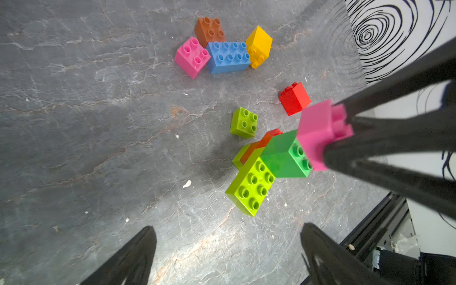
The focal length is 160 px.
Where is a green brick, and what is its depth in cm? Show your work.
Position in the image: (247, 190)
Opposite edges: (239, 170), (268, 190)
Size in the image = √((268 - 239)² + (190 - 170)²) = 35 px
True size ≈ 3.5 cm
Distance from the camera = focal length × true size / size in the image = 160 × 3.5 / 35 = 16.0 cm
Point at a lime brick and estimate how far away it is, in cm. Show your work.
Position in the image: (244, 121)
Opposite edges: (231, 120), (256, 125)
Size in the image = √((256 - 231)² + (125 - 120)²) = 25 px
True size ≈ 3.5 cm
Distance from the camera = focal length × true size / size in the image = 160 × 3.5 / 25 = 22.4 cm
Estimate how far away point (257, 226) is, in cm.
22.6
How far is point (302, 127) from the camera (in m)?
0.10
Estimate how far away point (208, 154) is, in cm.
20.6
